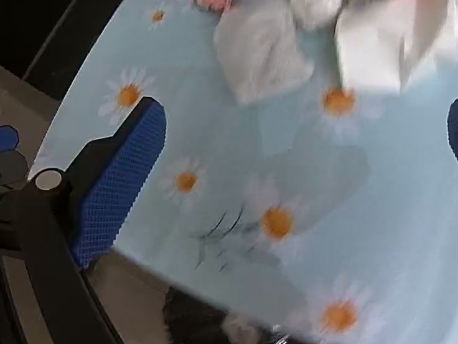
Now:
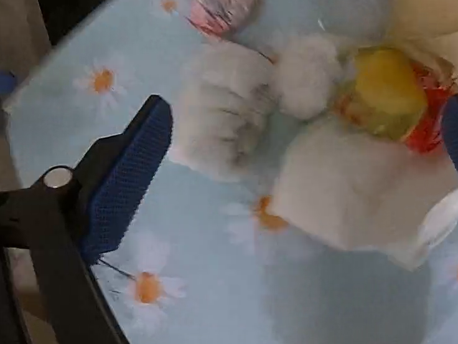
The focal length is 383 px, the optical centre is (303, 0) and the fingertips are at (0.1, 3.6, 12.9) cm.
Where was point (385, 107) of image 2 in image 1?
out of view
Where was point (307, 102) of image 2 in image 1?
[330, 4]
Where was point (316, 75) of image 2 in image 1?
out of view
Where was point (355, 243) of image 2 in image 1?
[406, 76]
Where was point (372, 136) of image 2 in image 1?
out of view
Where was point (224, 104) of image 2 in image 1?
[273, 30]
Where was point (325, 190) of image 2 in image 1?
[373, 50]
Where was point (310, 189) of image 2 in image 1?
[364, 55]
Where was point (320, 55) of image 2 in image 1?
out of view
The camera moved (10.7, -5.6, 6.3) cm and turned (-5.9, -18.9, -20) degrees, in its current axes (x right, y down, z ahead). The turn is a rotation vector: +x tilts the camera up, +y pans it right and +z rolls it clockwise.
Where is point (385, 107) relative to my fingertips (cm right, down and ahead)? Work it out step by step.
Same point in image 1: out of view, so can't triangulate
Estimated depth ≈ 16.7 cm
Right of the camera ≈ 3.7 cm
Down from the camera ≈ 4.9 cm
Offset = (right, down, depth) - fingertips = (3.7, 4.9, 16.7) - (0.1, 3.6, 12.9) = (3.6, 1.3, 3.8) cm
Would the fingertips close on that exact spot? no
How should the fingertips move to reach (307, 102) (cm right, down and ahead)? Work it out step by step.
Same point in image 1: (330, 4)
Lens distortion: small
Without the rotation = (330, 4) rotated by (5.9, 18.9, 20) degrees = (466, -3)
Disparity in x = 466 - 307 = 159 px
Pixels from centre = 466 - 303 = 163 px
Depth = (focal length * move right - pixels from centre * move ahead) / disparity = (383 * 10.7 - 163 * 6.3) / 159 = (4098.1 - 1026.9) / 159 = 3071.2 / 159 = 19.3 cm
Right of the camera ≈ 0.2 cm
Down from the camera ≈ 5.3 cm
Offset = (right, down, depth) - fingertips = (0.2, 5.3, 19.3) - (0.1, 3.6, 12.9) = (0.1, 1.7, 6.4) cm
Would the fingertips close on that exact spot? no
